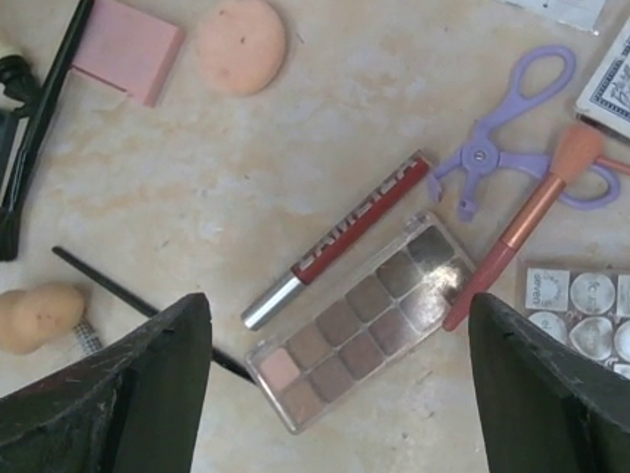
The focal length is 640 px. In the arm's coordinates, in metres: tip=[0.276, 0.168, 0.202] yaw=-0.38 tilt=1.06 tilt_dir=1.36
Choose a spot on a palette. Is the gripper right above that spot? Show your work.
Palette: at (380, 311)
Spot straight below the gripper: (450, 313)
Error right in the picture ≈ -0.037 m
Error up in the picture ≈ 0.000 m
Picture right, in the arm's axes = (cos(yaw), sin(yaw)) = (cos(-0.38), sin(-0.38)) = (0.929, -0.371)
Picture up, in the arm's axes = (-sin(yaw), cos(yaw)) = (0.371, 0.929)
Move = error right * picture right + error up * picture up = -0.037 * (0.929, -0.371) + 0.000 * (0.371, 0.929) = (-0.034, 0.014) m
New position = tip + move = (0.276, 0.168) + (-0.034, 0.014) = (0.242, 0.182) m
Length of the move = sqrt((-0.034)^2 + 0.014^2) = 0.037 m
Lined up (within 0.02 m)? 0.037 >= 0.02, so no
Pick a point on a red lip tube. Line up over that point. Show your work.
Red lip tube: at (389, 193)
Spot straight below the gripper: (450, 313)
Error right in the picture ≈ -0.029 m
Error up in the picture ≈ 0.061 m
Picture right, in the arm's axes = (cos(yaw), sin(yaw)) = (cos(-0.38), sin(-0.38)) = (0.929, -0.371)
Picture up, in the arm's axes = (-sin(yaw), cos(yaw)) = (0.371, 0.929)
Move = error right * picture right + error up * picture up = -0.029 * (0.929, -0.371) + 0.061 * (0.371, 0.929) = (-0.004, 0.067) m
New position = tip + move = (0.276, 0.168) + (-0.004, 0.067) = (0.272, 0.235) m
Length of the move = sqrt((-0.004)^2 + 0.067^2) = 0.067 m
Lined up before the move (within 0.02 m)? 0.067 >= 0.02, so no
